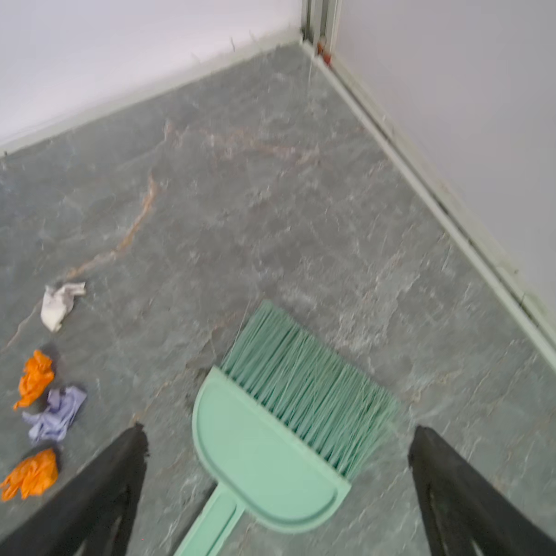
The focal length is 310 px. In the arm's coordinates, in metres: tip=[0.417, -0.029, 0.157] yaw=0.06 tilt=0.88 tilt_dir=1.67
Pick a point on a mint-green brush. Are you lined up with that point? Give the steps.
Mint-green brush: at (262, 458)
Going straight down, the gripper lands at: (284, 426)
Gap right in the picture ≈ -0.015 m
Gap up in the picture ≈ -0.019 m
Picture right, in the arm's axes = (cos(yaw), sin(yaw)) = (cos(0.06), sin(0.06)) = (0.998, 0.060)
Picture up, in the arm's axes = (-sin(yaw), cos(yaw)) = (-0.060, 0.998)
Move = gap right · picture right + gap up · picture up = -0.015 · (0.998, 0.060) + (-0.019) · (-0.060, 0.998) = (-0.014, -0.020) m
Target = tip + move = (0.417, -0.029) + (-0.014, -0.020) = (0.403, -0.049) m
Length of the move = √((-0.014)² + (-0.020)²) = 0.024 m
Lined up (within 0.02 m)? 0.024 ≥ 0.02, so no
